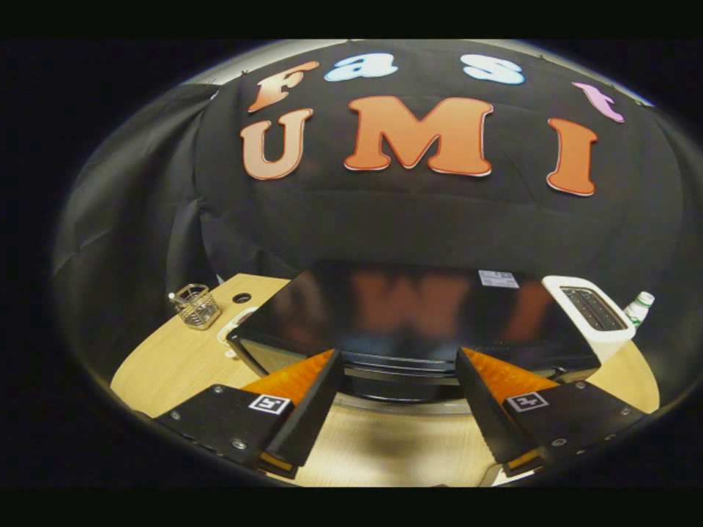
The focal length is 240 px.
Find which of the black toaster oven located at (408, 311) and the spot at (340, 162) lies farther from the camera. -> spot at (340, 162)
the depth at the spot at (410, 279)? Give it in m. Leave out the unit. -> 0.328
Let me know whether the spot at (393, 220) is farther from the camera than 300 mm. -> yep
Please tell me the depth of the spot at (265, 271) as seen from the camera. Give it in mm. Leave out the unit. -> 883
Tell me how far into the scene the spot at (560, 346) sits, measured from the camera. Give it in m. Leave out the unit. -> 0.155
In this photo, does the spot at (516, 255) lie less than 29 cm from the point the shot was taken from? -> nope
